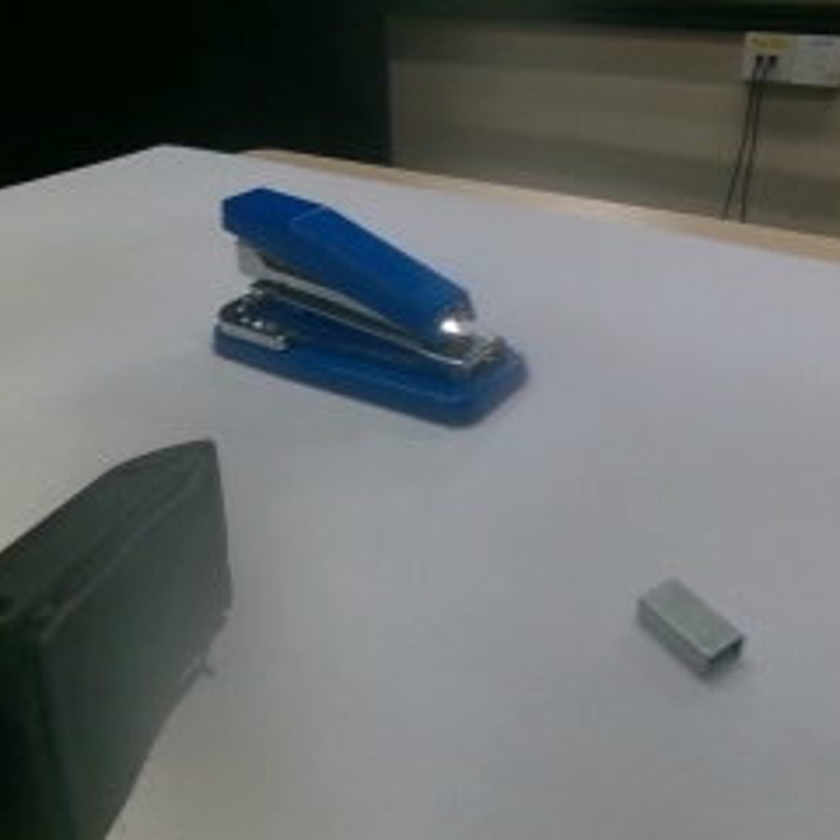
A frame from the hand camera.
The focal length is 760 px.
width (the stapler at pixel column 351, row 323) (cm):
6
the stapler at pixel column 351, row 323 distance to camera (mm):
294
